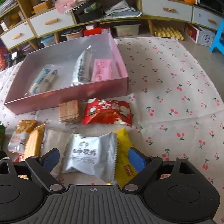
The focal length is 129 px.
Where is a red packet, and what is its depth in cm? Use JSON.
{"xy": [107, 112], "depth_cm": 19.0}
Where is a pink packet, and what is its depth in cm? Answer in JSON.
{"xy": [102, 69], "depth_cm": 23.5}
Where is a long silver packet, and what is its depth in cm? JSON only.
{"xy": [83, 67], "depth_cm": 24.1}
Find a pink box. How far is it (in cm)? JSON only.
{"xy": [68, 96], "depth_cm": 22.1}
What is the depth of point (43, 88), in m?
0.254
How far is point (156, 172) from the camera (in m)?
0.072
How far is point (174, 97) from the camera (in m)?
0.202
